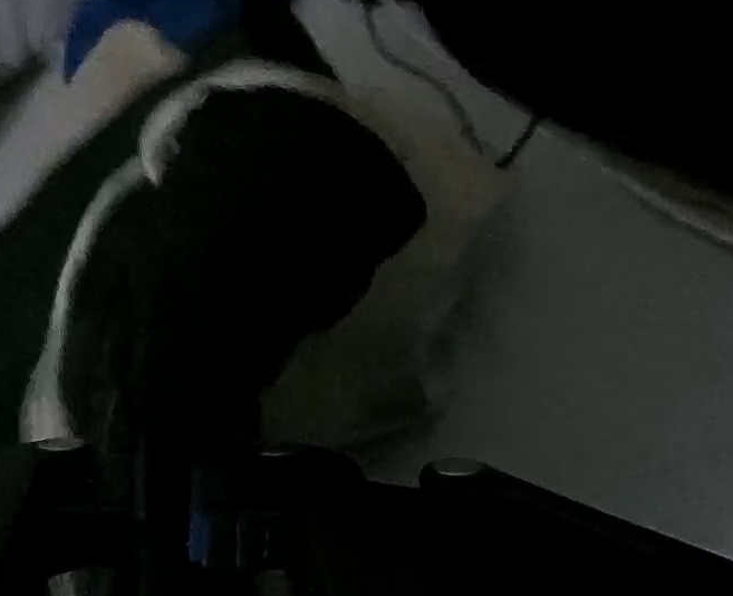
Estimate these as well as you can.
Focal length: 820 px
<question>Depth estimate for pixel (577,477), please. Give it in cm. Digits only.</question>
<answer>30.1</answer>
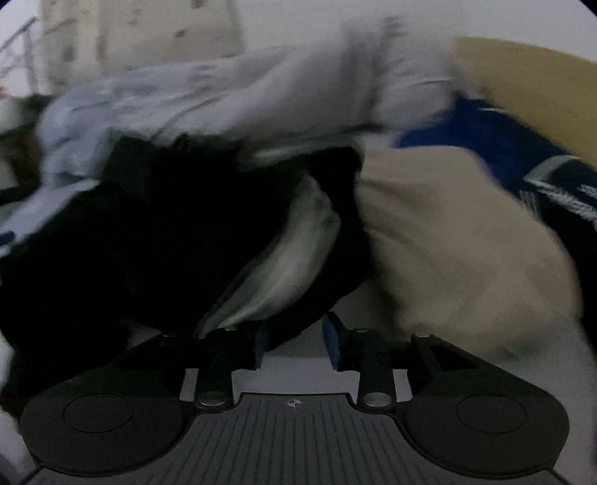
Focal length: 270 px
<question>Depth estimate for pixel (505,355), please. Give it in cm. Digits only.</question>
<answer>21.1</answer>
